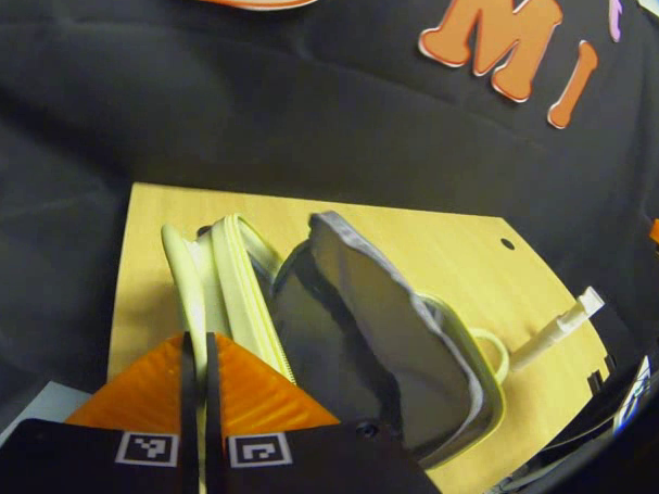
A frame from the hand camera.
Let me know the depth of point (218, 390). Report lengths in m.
~0.101 meters.
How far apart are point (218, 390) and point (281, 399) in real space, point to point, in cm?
~2.0 centimeters.
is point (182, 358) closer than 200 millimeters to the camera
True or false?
True.
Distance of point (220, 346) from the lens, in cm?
~12.9 centimeters.
